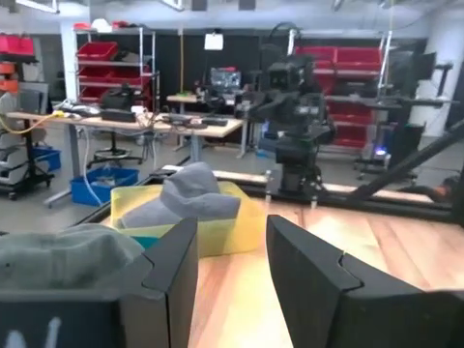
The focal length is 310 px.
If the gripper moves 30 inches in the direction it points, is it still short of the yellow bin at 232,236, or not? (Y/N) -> N
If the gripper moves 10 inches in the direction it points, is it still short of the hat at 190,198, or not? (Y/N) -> Y
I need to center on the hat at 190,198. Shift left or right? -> left
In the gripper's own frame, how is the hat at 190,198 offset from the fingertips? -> left 1.4 inches; down 6.3 inches; forward 15.4 inches
